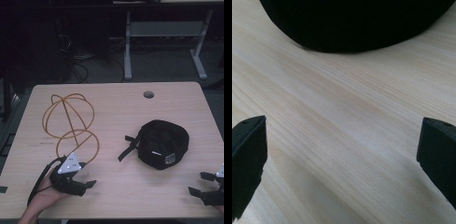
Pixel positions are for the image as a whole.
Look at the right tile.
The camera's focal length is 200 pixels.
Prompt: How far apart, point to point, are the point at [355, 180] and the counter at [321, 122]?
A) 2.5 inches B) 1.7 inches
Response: B) 1.7 inches

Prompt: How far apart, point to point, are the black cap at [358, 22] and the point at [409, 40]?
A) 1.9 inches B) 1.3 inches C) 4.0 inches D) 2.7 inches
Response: A) 1.9 inches

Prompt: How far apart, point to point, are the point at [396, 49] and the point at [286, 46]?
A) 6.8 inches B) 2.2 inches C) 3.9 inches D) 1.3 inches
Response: C) 3.9 inches

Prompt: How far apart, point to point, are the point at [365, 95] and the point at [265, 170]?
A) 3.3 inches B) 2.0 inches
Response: A) 3.3 inches

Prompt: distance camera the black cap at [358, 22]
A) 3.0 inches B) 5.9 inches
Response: B) 5.9 inches

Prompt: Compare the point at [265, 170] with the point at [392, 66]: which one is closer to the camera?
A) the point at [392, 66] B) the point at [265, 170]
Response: B) the point at [265, 170]

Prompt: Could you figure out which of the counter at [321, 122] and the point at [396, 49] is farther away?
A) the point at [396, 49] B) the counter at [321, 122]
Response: A) the point at [396, 49]

